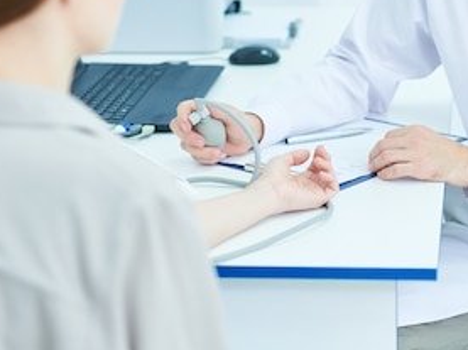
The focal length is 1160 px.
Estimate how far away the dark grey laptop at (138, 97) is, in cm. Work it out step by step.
Edges: (72, 83), (216, 83)
Physical span parallel to the image plane ≈ 24.8 cm
Apparent span = 216 − 72 = 144 px
Depth = focal length × physical span / apparent span = 1160 × 24.8 / 144 = 199.8 cm
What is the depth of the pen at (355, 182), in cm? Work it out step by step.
Edges: (339, 187), (375, 174)
Physical span parallel to the image plane ≈ 5.4 cm
Apparent span = √((375 − 339)² + (187 − 174)²) = 38 px
Depth = focal length × physical span / apparent span = 1160 × 5.4 / 38 = 164.8 cm
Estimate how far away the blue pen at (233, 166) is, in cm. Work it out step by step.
Edges: (216, 164), (254, 167)
Physical span parallel to the image plane ≈ 5.4 cm
Apparent span = √((254 − 216)² + (167 − 164)²) = 38 px
Depth = focal length × physical span / apparent span = 1160 × 5.4 / 38 = 164.8 cm
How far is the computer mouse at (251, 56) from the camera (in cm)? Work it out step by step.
Edges: (228, 56), (280, 56)
Physical span parallel to the image plane ≈ 9.9 cm
Apparent span = 280 − 228 = 52 px
Depth = focal length × physical span / apparent span = 1160 × 9.9 / 52 = 220.8 cm
